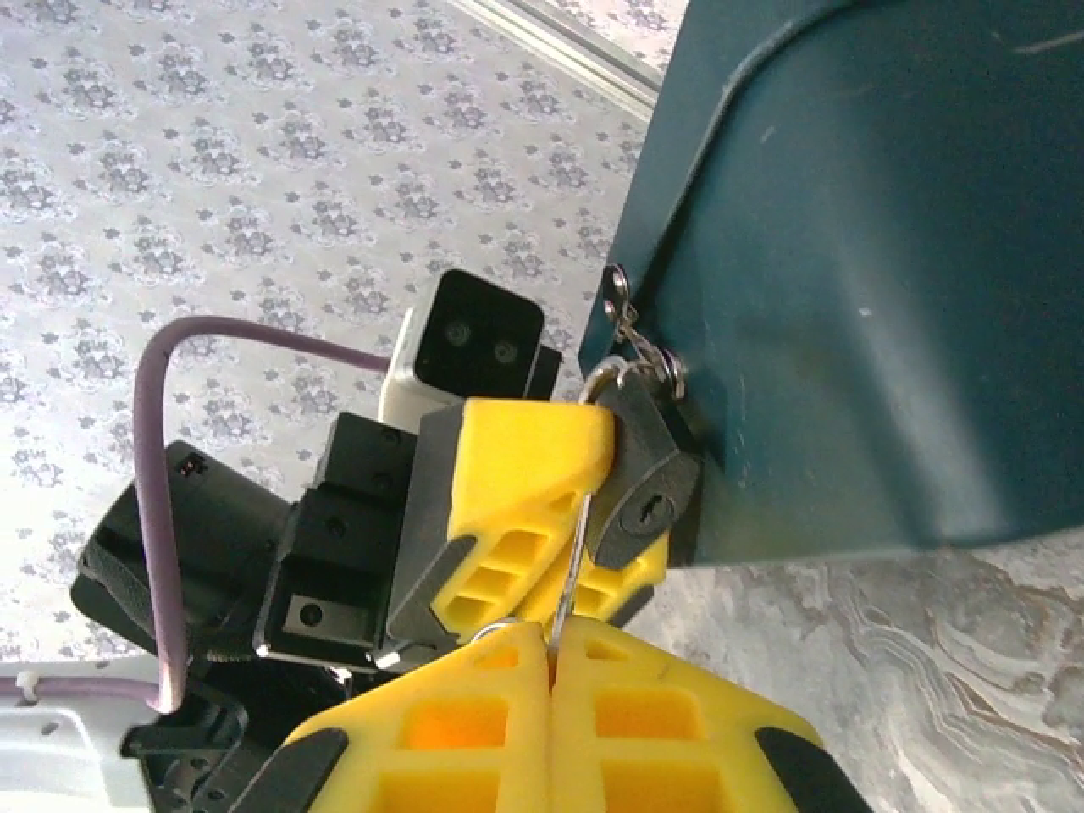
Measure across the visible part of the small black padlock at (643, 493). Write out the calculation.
Actual size ≈ 3.4 cm
Edges: (639, 555), (652, 389)
Size in pixels = √((652 - 639)² + (555 - 389)²) = 167 px
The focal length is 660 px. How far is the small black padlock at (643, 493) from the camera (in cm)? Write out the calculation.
Depth = focal length · actual size / size in pixels = 660 · 3.4 / 167 = 13.4 cm
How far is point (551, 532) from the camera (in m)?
0.14
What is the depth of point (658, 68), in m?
0.73
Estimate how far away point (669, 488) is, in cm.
12.7
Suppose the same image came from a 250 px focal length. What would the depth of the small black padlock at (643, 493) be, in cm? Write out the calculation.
Depth = focal length · actual size / size in pixels = 250 · 3.4 / 167 = 5.1 cm
